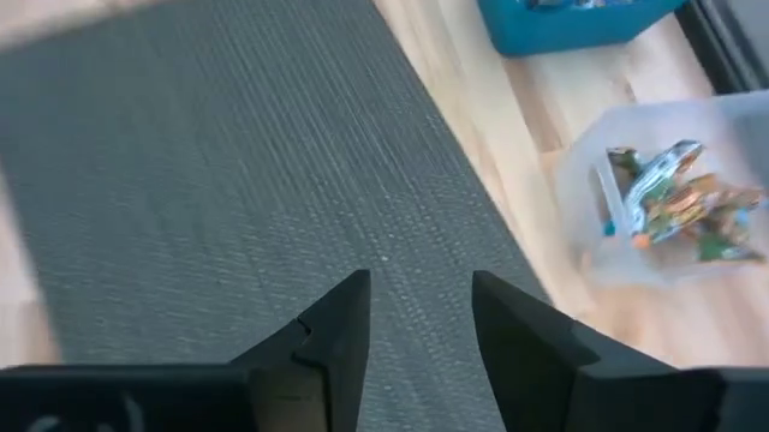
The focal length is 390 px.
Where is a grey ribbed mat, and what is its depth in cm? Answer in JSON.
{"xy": [242, 180], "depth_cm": 32.8}
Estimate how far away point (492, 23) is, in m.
0.385
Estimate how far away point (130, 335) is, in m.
0.286
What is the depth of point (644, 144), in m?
0.386
